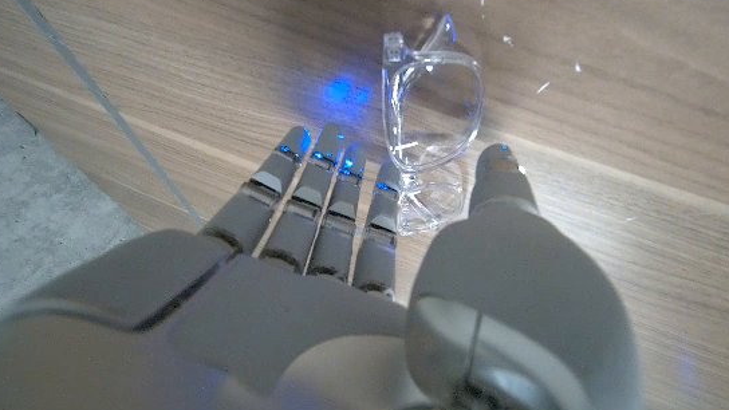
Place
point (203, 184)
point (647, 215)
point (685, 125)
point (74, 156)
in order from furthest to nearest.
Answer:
point (74, 156)
point (203, 184)
point (647, 215)
point (685, 125)

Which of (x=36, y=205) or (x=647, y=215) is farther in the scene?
(x=36, y=205)

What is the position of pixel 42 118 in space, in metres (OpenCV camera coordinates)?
(-0.402, -0.100, 0.400)

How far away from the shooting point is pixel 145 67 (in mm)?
234

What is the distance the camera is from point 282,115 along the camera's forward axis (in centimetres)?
21.1

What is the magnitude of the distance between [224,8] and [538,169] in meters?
0.189

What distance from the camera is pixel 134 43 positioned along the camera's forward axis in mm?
219

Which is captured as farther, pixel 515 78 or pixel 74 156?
pixel 74 156

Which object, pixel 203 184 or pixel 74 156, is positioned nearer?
pixel 203 184

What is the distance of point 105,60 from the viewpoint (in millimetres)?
249

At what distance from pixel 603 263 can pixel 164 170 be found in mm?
444

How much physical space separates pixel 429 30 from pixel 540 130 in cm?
7.0

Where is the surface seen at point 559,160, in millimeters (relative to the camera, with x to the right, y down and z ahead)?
(102, -22, 148)

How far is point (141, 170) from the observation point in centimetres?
40.0

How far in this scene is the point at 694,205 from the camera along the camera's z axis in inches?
5.36

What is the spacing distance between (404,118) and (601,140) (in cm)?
9.4

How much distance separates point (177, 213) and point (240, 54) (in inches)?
14.86

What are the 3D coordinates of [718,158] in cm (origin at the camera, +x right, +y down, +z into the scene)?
(15.2, -1.8, 11.7)

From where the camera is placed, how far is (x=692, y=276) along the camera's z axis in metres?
0.168

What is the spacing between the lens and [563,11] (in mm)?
105

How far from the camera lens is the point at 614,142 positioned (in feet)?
0.429

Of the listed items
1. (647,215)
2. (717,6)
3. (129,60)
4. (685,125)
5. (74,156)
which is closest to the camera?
(717,6)

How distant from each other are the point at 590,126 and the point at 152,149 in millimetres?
395
